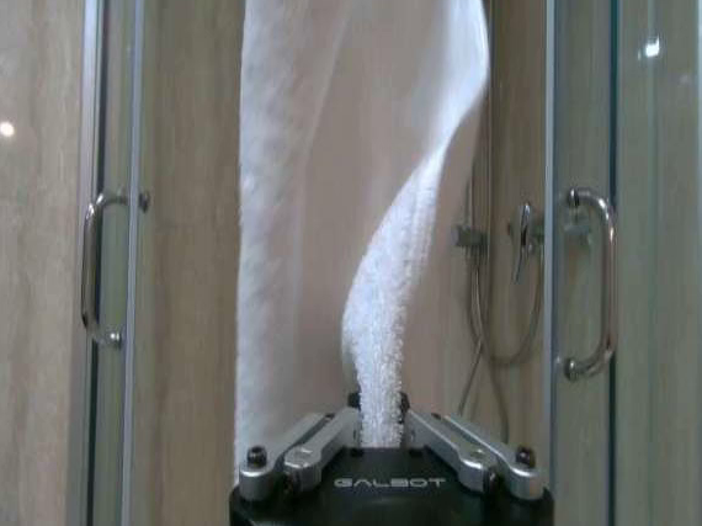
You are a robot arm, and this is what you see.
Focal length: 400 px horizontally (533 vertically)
**Question:** Who's closer to the camera, pixel column 3, row 455 or pixel column 195, row 226?
**Answer:** pixel column 3, row 455

**Question:** Who's closer to the camera, pixel column 170, row 436 or pixel column 129, row 380?
**Answer:** pixel column 129, row 380

**Question:** Who's closer to the camera, pixel column 223, row 393 or pixel column 28, row 377?
**Answer:** pixel column 28, row 377

**Question:** what depth is pixel column 212, row 38 at
Report lengths in mm. Number only.
**Answer:** 1036

**Question:** Estimate the distance that separates pixel column 223, row 393 and pixel column 3, row 455. Report lengths in mm. Number only.
**Answer:** 420

